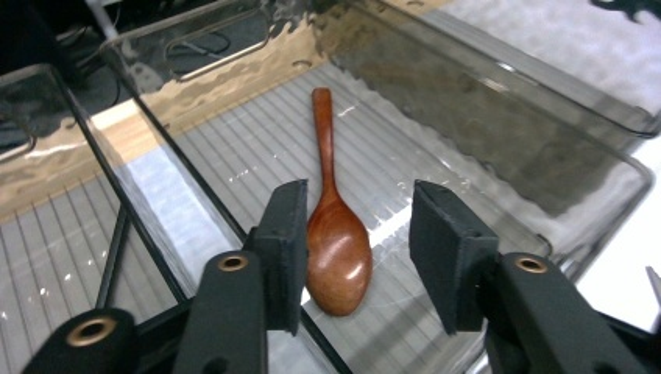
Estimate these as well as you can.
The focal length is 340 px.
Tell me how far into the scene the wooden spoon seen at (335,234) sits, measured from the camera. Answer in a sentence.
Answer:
The wooden spoon seen at (335,234) sits 19.2 cm from the camera.
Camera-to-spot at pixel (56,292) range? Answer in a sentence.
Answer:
Along the camera's viewing axis, the spot at pixel (56,292) is 19.0 cm out.
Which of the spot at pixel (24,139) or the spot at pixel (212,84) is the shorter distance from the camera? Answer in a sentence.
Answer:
Between the spot at pixel (24,139) and the spot at pixel (212,84), the one that comes first in depth is the spot at pixel (24,139).
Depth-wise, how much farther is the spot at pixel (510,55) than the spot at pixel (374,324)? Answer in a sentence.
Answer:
Compared with the spot at pixel (374,324), the spot at pixel (510,55) is farther from the lens by 13.9 cm.
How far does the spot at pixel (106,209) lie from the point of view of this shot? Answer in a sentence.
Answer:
The spot at pixel (106,209) is at a depth of 22.1 cm.
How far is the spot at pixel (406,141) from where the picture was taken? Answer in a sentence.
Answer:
From the look of it, the spot at pixel (406,141) is 25.5 cm from the camera.
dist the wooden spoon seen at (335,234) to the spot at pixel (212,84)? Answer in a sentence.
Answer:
The Euclidean distance from the wooden spoon seen at (335,234) to the spot at pixel (212,84) measures 16.3 cm.
